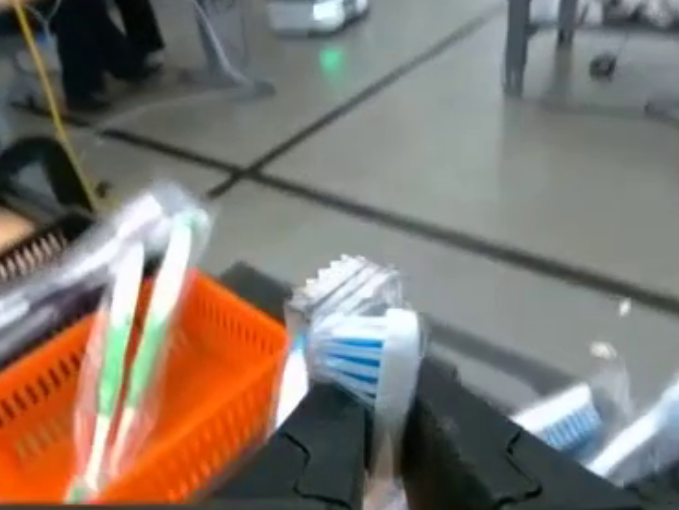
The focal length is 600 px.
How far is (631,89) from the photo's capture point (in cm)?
250.1

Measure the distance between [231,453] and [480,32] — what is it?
10.984ft

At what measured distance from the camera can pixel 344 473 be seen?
6.3 cm

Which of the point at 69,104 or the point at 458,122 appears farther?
the point at 69,104

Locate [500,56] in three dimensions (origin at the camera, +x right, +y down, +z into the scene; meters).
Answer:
(0.779, -0.960, 2.955)

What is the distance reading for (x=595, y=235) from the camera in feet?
5.84

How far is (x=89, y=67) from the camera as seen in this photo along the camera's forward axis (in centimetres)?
304.6

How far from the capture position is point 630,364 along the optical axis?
4.549 feet

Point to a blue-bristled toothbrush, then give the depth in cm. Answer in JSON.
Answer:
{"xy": [358, 353], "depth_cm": 9.1}

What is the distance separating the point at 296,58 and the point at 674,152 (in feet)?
6.51

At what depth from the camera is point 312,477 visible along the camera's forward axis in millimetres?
61

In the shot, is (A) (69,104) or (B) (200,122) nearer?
(B) (200,122)

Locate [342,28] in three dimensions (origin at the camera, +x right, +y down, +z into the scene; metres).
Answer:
(0.011, -1.349, 3.616)

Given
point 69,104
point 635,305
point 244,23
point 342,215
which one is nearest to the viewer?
point 635,305

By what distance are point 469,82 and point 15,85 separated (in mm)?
2378

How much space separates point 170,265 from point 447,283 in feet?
4.61

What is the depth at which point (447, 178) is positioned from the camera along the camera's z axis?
213.5 centimetres

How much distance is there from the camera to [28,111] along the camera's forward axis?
10.290ft
